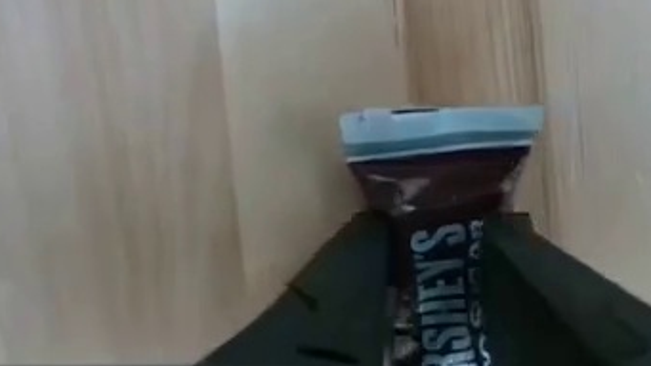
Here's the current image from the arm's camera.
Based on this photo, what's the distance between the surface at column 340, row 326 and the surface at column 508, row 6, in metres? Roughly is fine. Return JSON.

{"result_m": 0.06}

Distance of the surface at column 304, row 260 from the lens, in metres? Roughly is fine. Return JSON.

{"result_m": 0.11}

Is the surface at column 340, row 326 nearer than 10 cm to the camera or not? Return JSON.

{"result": true}

